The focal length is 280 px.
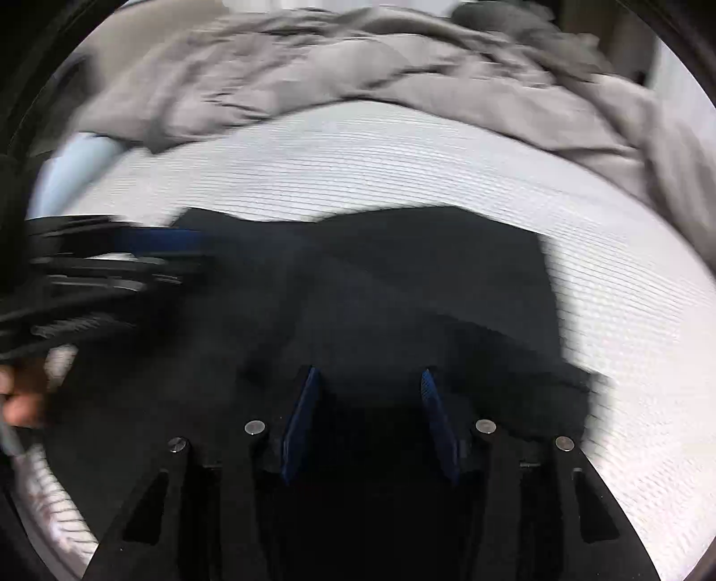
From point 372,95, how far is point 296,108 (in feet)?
0.446

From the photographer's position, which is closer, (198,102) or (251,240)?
(251,240)

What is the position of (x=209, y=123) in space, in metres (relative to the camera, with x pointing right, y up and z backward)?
(-0.280, 0.329, -0.358)

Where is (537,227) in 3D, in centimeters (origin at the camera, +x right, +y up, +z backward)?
(15.6, 7.0, -20.5)

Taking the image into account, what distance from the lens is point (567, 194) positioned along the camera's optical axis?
241 millimetres

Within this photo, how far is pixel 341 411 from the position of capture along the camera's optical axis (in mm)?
119

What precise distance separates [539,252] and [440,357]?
0.446ft

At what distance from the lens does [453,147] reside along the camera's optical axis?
286 millimetres

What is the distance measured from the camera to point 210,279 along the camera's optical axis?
15.9 centimetres

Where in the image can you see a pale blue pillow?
(76, 166)

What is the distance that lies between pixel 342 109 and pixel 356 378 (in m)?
0.428

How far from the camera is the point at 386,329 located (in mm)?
144

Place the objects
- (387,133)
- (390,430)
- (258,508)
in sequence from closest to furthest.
(258,508) → (390,430) → (387,133)

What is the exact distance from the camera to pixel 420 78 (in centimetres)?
35.1

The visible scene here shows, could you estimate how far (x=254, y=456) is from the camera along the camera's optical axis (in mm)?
62

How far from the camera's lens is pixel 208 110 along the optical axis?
34.9 centimetres

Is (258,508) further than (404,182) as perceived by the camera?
No

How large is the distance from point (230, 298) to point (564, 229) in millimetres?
285
